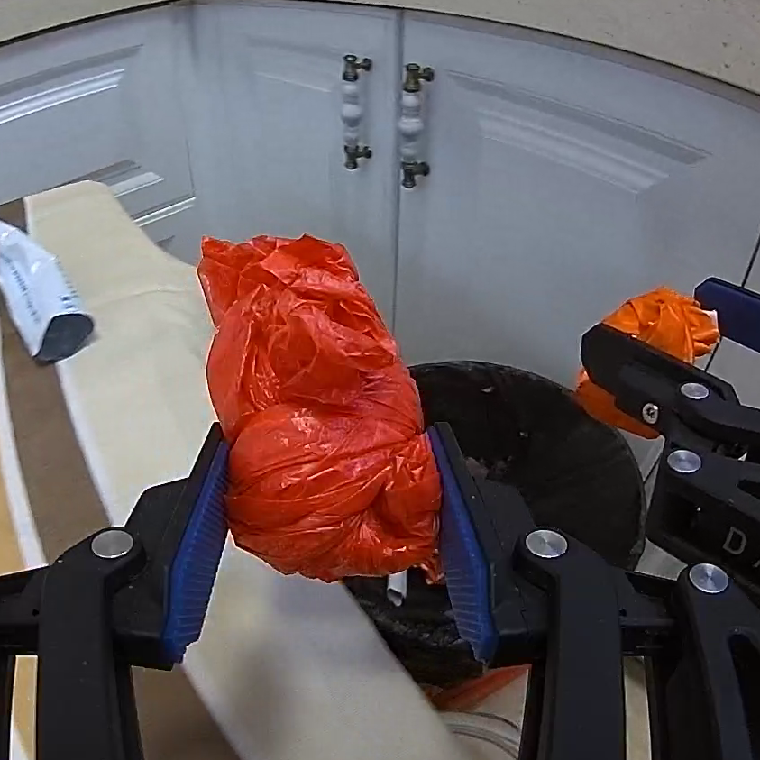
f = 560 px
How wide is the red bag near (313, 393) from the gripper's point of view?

4.0 centimeters

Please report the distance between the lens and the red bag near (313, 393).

Approximately 10.5 centimeters.

